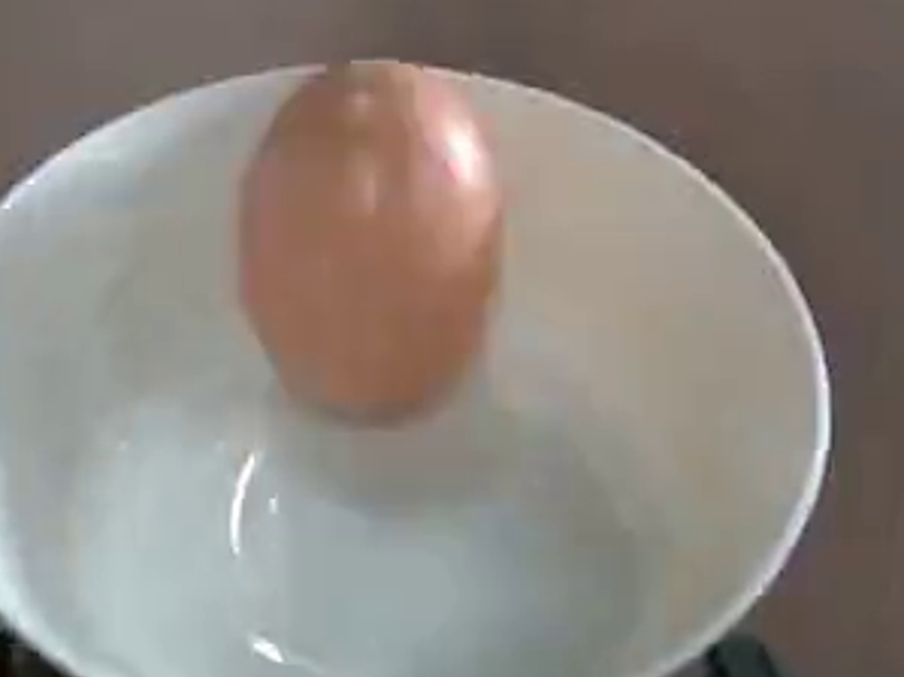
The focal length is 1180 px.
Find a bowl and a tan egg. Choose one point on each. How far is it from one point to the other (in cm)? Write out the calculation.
Bowl: at (364, 466), depth: about 19.2 cm
Tan egg: at (370, 234), depth: about 17.6 cm
Offset across the image: about 3.8 cm
Depth offset = 19.2 - 17.6 = 1.6 cm
Distance = sqrt(offset across the image^2 + depth offset^2) = sqrt(3.8^2 + 1.6^2) = 4.1 cm
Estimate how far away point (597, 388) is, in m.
0.19
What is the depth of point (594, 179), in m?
0.19
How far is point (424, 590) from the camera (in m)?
0.18
